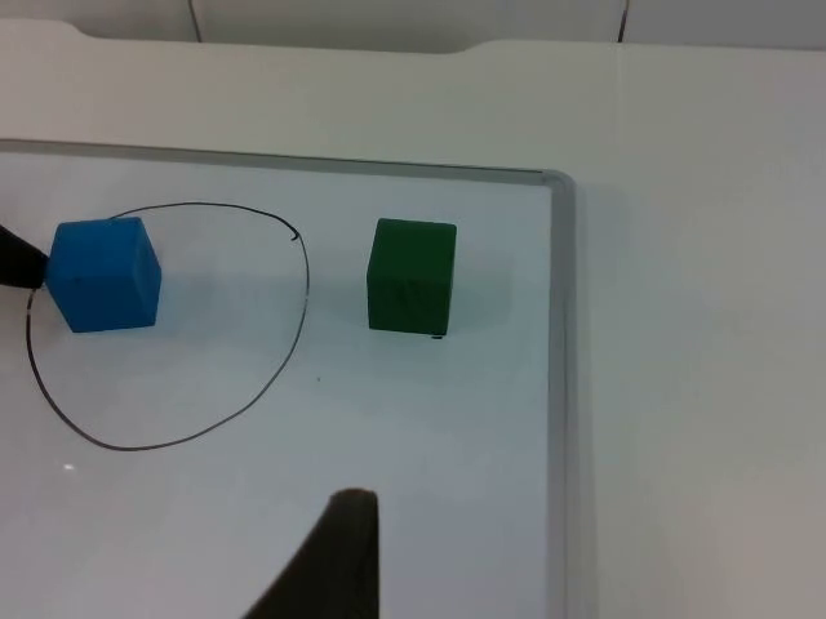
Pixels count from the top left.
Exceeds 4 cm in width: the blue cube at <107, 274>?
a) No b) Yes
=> b
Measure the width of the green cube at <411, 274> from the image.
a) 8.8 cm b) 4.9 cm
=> b
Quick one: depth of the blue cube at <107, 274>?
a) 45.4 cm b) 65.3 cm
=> a
